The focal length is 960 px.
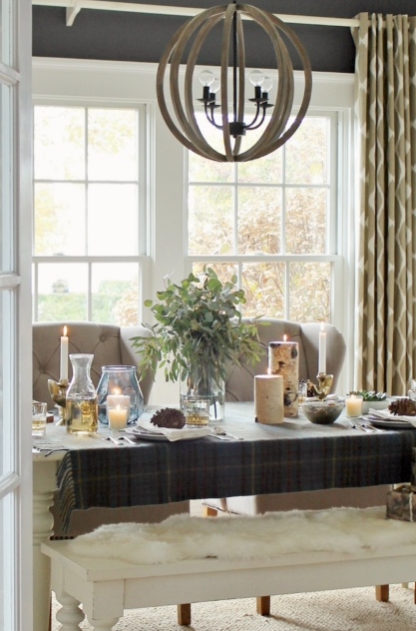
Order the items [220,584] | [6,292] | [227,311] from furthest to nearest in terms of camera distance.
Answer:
[227,311] > [220,584] > [6,292]

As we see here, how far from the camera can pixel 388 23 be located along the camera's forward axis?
537 centimetres

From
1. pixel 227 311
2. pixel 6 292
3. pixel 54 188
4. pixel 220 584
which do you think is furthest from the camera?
pixel 54 188

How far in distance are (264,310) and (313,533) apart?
2.86 meters

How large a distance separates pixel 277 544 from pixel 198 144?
1460 mm

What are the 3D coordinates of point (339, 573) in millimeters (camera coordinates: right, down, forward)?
(368, 722, 2696)

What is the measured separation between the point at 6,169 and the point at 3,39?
0.23 m

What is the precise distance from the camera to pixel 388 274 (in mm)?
5429

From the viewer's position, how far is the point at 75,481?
2.68 m

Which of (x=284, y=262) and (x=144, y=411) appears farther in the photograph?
(x=284, y=262)

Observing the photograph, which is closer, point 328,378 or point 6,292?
point 6,292

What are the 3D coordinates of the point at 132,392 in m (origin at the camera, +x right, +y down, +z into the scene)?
(-0.25, 0.25, 3.10)

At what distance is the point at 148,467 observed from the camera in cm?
274

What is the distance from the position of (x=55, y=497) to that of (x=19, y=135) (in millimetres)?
1319

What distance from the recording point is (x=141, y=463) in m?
2.73

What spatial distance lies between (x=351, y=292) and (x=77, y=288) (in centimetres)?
158

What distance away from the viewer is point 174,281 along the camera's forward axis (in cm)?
521

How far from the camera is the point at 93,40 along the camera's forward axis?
5.01 meters

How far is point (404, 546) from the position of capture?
2753mm

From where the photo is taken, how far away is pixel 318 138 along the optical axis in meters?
5.57

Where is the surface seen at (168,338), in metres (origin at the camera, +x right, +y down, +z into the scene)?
(-0.13, 0.08, 3.07)

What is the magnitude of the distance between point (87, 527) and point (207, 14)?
1.77m
